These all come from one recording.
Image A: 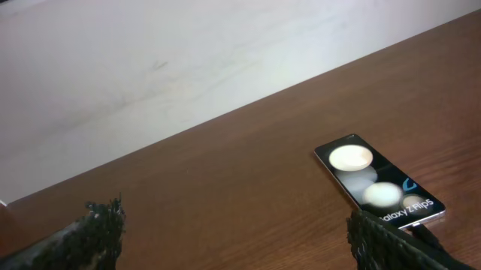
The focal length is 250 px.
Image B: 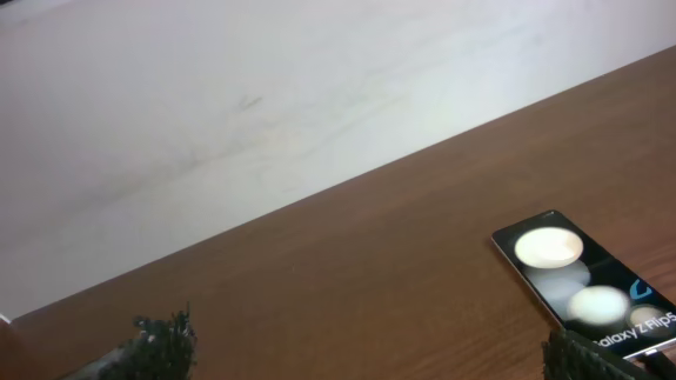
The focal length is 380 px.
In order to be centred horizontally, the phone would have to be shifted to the left.
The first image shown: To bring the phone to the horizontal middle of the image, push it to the left.
